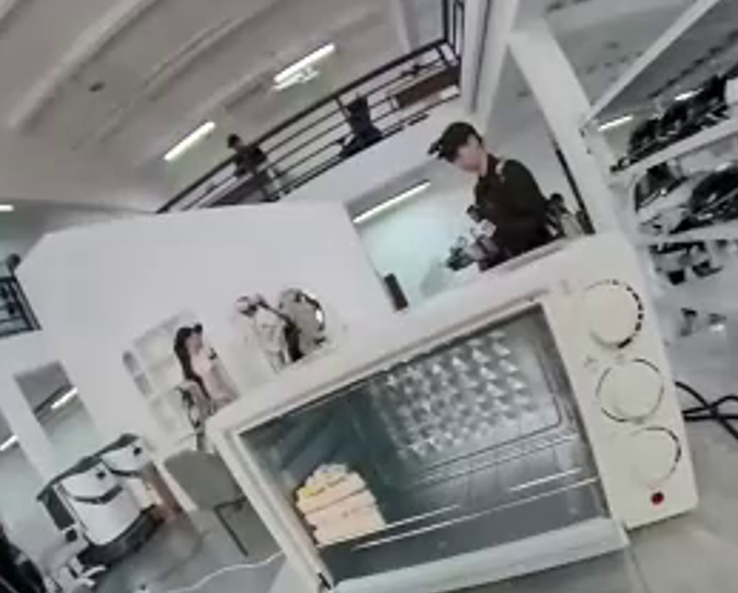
[request] The spot at pixel <255, 372> is further than the spot at pixel <668, 551> by how much? Tell me briefly.
[reply] 3.84 metres behind.
[request] Could you figure out which of the spot at pixel <451, 548> and the spot at pixel <283, 146> is farther away? Answer in a sentence.
[reply] I'd go with the spot at pixel <283, 146>.
[request] Estimate how far from the lens the spot at pixel <138, 195> is. Tell me briefly.
[reply] Roughly 7.19 metres from the viewpoint.
[request] Could you estimate how far the spot at pixel <274, 454> is from the camera? Tell me briefly.
[reply] About 0.44 metres from the camera.
[request] Less than 2 metres from the camera: is that where the spot at pixel <118, 463> is? Answer yes or no.
[reply] No.
[request] Could you tell me how far apart the spot at pixel <668, 551> and the spot at pixel <255, 372> really are? Answer in a sentence.
[reply] It's about 4.11 metres.
[request] Estimate, in the real 3D scene, the distance from the spot at pixel <118, 463> to the spot at pixel <138, 195>. Tell me briefly.
[reply] 4.87 metres or so.
